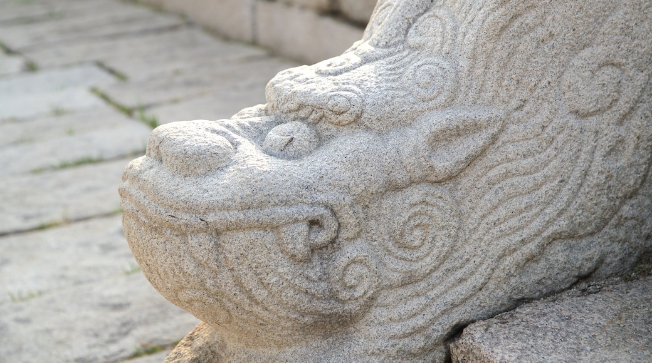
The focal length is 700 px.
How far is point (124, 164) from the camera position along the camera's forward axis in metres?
3.37

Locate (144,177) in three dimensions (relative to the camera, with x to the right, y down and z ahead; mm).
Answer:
(-377, -8, 1447)

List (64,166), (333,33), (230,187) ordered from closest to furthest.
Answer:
(230,187)
(64,166)
(333,33)

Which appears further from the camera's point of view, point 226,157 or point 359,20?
point 359,20

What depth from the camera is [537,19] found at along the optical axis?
1.51m

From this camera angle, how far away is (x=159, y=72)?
189 inches

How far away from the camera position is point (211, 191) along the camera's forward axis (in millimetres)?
1365

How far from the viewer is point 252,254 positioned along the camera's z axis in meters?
1.37

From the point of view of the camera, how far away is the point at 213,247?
1.36m

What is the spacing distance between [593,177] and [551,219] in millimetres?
135

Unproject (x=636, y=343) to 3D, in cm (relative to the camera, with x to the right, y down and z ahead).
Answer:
(63, 33, 142)

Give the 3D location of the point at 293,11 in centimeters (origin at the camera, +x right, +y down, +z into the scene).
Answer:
(-22, -114, 466)

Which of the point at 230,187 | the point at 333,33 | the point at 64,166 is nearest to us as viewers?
the point at 230,187

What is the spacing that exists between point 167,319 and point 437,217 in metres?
1.16

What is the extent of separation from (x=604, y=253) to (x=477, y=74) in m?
0.52

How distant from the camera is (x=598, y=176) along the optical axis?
1545mm

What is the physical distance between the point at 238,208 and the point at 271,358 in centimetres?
38

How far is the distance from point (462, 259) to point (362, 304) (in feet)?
0.79

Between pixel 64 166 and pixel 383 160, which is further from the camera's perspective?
pixel 64 166

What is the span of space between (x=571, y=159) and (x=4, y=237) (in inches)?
88.4

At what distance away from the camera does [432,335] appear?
153 centimetres

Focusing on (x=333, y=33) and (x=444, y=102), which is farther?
(x=333, y=33)

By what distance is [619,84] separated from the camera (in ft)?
5.05
